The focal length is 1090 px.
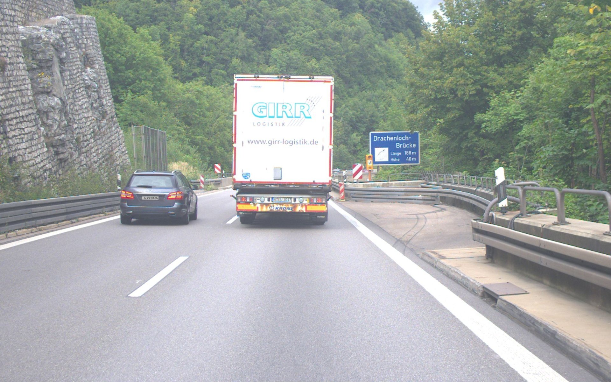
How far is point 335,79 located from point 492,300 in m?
14.7

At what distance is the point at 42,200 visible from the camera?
88.0ft

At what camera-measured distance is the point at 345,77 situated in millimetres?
26858

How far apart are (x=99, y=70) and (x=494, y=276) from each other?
35655 millimetres

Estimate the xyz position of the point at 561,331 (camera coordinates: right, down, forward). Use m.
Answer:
(2.21, 1.23, 9.36)

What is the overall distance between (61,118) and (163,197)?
8.65 m

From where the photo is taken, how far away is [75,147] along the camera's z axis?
36008 mm

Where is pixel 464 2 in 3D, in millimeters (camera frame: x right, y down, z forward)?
(8381, -9559, 56852)

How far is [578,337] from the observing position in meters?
9.02

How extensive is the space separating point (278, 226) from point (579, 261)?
1782 cm

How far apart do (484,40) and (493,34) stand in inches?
159

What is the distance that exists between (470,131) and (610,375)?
162ft

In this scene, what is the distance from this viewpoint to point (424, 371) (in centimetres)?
828

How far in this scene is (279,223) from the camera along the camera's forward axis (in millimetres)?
30251

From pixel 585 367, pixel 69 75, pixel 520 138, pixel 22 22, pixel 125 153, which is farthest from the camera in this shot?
pixel 520 138

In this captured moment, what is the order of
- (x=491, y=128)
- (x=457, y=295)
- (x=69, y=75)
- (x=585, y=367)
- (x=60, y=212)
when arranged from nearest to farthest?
(x=585, y=367) < (x=457, y=295) < (x=60, y=212) < (x=69, y=75) < (x=491, y=128)

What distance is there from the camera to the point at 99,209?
3418cm

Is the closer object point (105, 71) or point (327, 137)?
point (327, 137)

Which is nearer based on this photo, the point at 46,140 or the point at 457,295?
the point at 457,295

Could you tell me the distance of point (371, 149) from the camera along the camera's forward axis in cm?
5765

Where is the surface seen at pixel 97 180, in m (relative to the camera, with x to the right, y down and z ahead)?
(-6.81, -0.23, 36.04)

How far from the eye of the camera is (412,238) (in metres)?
24.3

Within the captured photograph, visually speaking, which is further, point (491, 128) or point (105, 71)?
point (491, 128)
